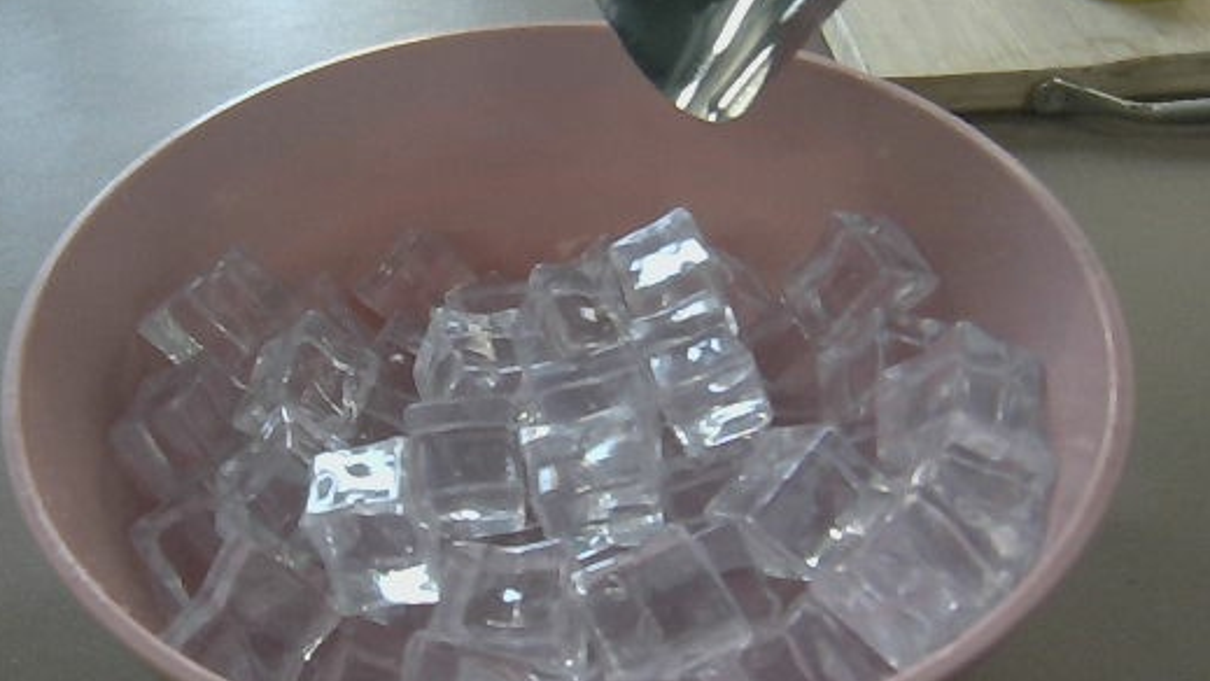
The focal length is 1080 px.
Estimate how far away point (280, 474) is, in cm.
21.3
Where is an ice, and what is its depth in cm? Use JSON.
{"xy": [465, 453], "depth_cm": 21.7}
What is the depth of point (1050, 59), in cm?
39.2
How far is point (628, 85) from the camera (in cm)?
27.3
